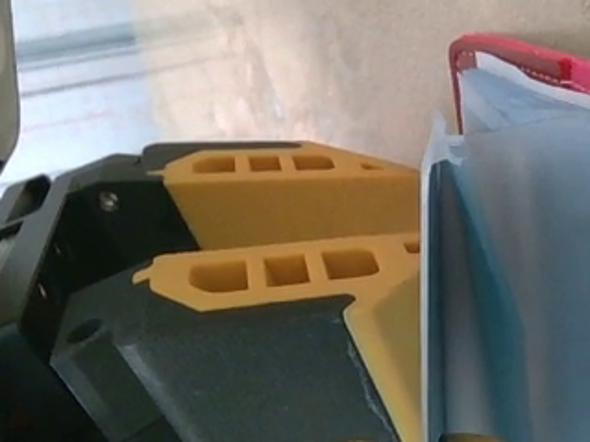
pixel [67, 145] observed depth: 66 cm
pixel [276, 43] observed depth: 26 cm
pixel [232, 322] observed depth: 12 cm
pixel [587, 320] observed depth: 10 cm
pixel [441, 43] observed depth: 16 cm
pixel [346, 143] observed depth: 23 cm
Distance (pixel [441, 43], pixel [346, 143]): 7 cm
